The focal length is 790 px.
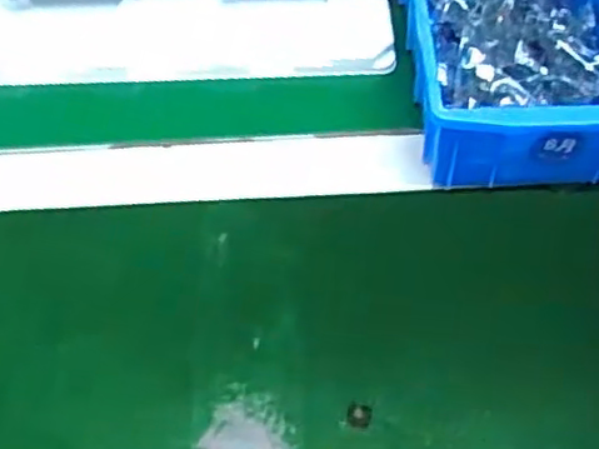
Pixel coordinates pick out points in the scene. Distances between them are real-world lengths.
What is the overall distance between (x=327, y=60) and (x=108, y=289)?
0.641ft

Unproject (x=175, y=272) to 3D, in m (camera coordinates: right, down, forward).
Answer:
(-0.062, 0.023, 0.408)

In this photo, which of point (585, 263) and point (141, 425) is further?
point (585, 263)

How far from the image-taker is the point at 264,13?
1.701 feet

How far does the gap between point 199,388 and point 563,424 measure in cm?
16.5

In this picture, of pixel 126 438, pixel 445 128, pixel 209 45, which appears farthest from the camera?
pixel 209 45

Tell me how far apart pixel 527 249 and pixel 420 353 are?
8.6 cm

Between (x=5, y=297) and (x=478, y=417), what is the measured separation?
0.24 metres

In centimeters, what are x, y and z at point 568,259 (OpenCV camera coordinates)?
(14.0, 1.8, 40.5)

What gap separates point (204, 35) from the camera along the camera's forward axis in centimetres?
50.9

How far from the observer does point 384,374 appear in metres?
0.37

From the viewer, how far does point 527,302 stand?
0.39m

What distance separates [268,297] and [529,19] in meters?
0.23

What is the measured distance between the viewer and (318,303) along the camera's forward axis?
39.0 centimetres

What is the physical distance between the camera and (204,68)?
49.3cm

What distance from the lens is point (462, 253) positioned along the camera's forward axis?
41.2 centimetres

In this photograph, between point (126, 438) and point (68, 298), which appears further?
point (68, 298)

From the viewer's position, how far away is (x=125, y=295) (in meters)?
0.40

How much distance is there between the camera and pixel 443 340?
0.38m

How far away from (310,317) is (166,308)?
0.07m

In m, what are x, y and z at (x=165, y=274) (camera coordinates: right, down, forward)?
(-0.067, 0.025, 0.407)

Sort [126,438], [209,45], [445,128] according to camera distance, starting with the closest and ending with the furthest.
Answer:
[126,438]
[445,128]
[209,45]
